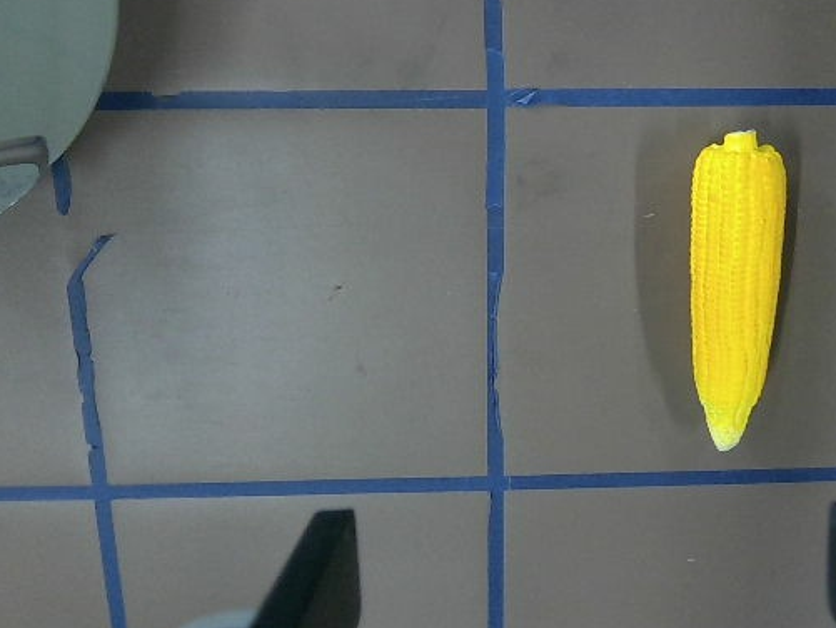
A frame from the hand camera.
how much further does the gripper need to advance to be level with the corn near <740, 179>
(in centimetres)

approximately 25.9 centimetres

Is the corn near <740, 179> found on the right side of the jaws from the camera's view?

yes

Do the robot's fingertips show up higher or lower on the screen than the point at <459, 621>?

higher

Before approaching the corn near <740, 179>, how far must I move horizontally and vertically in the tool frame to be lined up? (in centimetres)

9.6 centimetres to the right, 6.6 centimetres up

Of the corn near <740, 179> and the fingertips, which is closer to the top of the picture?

the corn near <740, 179>

